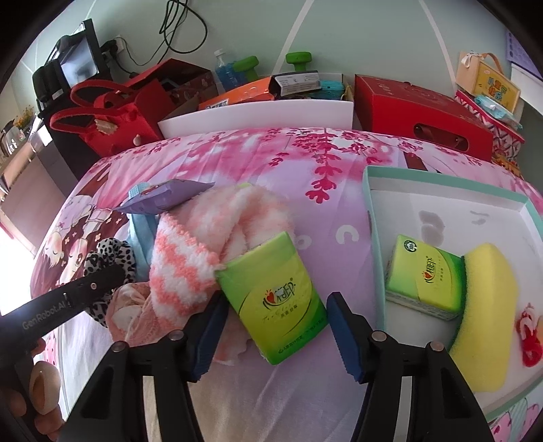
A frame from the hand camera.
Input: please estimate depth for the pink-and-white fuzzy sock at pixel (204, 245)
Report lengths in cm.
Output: ~11.0 centimetres
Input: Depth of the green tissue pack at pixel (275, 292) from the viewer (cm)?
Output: ~10.6 centimetres
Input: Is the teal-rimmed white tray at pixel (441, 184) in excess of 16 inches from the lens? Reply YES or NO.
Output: NO
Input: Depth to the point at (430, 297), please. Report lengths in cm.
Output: ~10.5 centimetres
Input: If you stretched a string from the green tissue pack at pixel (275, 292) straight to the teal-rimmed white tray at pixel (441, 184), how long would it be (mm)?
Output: ~209 millimetres
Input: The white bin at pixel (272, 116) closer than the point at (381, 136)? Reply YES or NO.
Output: NO
